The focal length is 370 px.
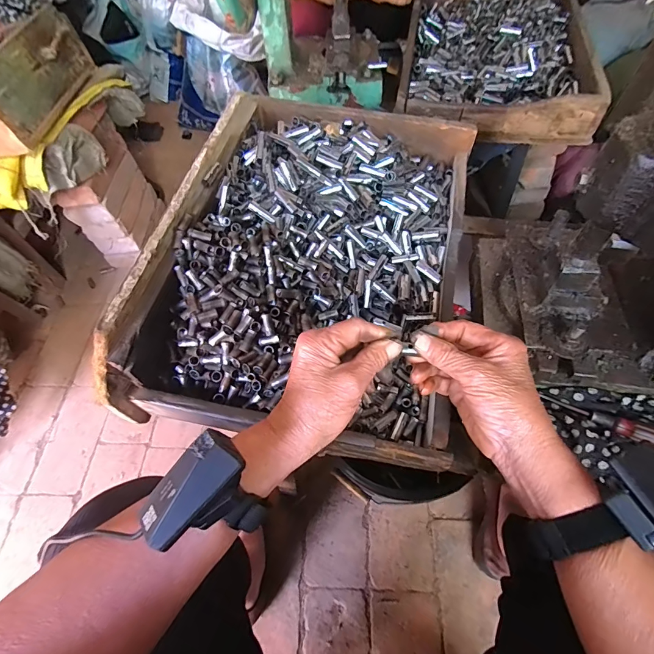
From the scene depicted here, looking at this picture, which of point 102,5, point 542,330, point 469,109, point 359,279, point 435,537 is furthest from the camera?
point 102,5

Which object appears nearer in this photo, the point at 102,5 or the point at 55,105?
the point at 55,105

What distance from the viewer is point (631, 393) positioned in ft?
1.36

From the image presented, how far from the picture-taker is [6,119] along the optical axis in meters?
0.66

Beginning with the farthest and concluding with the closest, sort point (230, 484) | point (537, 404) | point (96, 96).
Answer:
1. point (96, 96)
2. point (537, 404)
3. point (230, 484)

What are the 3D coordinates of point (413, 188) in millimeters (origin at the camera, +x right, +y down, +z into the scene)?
(127, -202, 546)

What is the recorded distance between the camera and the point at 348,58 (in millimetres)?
689

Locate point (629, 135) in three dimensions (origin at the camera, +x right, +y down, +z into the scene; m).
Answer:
(0.232, -0.147, 0.287)

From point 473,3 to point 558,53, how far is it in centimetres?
24.3

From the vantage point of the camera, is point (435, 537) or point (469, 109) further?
point (435, 537)

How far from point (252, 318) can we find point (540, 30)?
2.617ft

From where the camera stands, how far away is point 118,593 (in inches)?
9.15

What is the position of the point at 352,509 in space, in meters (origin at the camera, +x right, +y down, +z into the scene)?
(0.051, 0.360, 0.738)

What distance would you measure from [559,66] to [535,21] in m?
0.13

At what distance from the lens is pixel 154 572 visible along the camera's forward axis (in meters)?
0.24

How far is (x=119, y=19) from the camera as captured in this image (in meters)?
1.33

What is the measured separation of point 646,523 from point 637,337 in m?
0.28

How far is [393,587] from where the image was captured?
675 millimetres

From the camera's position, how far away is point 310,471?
765 mm

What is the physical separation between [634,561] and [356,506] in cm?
56.9

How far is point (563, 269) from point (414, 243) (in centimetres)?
18.5

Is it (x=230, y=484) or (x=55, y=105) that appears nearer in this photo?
(x=230, y=484)

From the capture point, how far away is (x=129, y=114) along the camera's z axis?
0.97 meters
